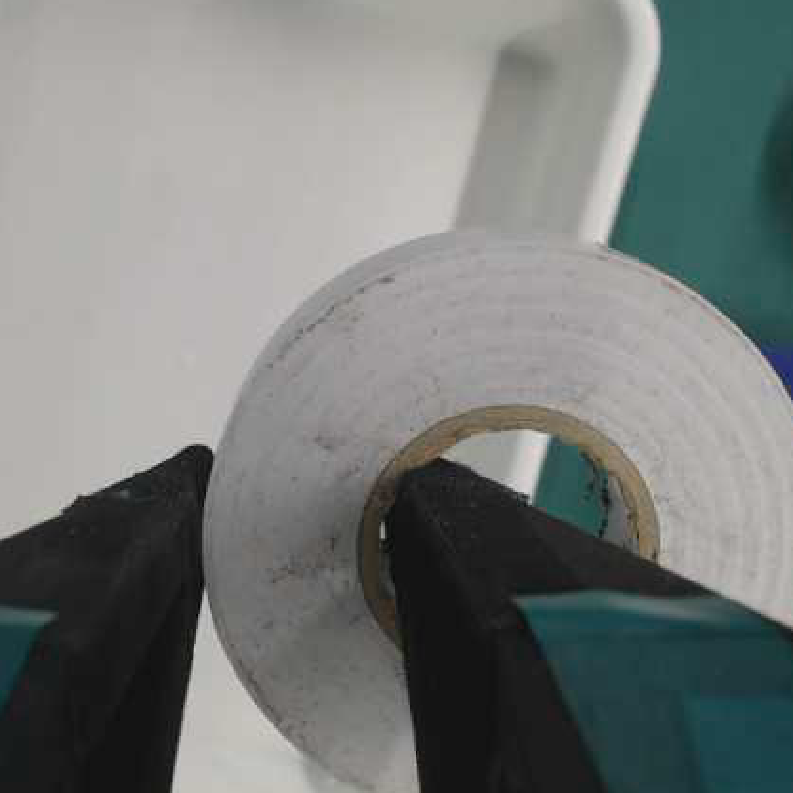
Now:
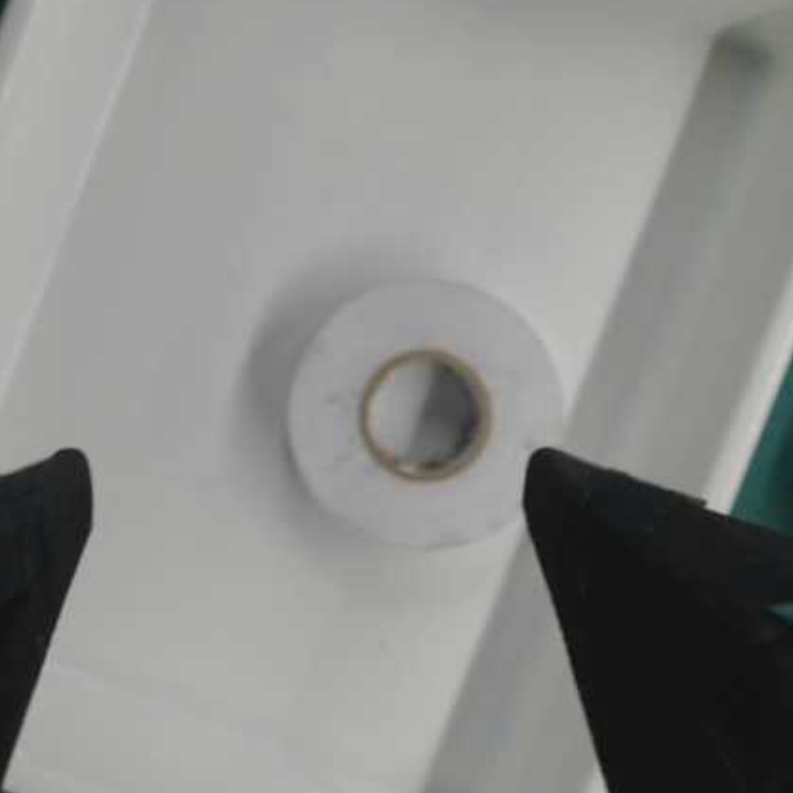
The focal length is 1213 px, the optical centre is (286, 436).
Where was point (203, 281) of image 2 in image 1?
[57, 321]
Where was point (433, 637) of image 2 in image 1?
hidden
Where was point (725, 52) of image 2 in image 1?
[511, 64]
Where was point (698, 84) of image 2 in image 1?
[490, 96]
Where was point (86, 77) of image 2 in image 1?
out of view
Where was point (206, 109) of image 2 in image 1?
[43, 165]
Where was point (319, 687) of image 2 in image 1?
[200, 673]
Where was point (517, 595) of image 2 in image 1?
hidden
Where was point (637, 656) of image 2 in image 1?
on the gripper
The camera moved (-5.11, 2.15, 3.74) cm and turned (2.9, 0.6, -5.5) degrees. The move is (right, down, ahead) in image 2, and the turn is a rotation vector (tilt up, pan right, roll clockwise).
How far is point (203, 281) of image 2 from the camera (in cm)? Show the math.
In image 1: (57, 321)
Lens distortion: small
Without the rotation = (57, 321) rotated by (-2.9, -0.6, 5.5) degrees = (54, 360)
Parallax in x = 54 - 203 = -149 px
Pixels from centre = 54 - 286 = -232 px
Depth = (focal length × move right - pixels from centre × move ahead) / parallax = (1213 × (-5.11) - (-232) × 3.74) / (-149) = (-6198.43 - (-867.68)) / (-149) = -5330.75 / (-149) = 35.8 cm
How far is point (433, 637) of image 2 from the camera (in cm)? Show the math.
In image 1: hidden, so can't triangulate
Estimated depth ≈ 36.2 cm
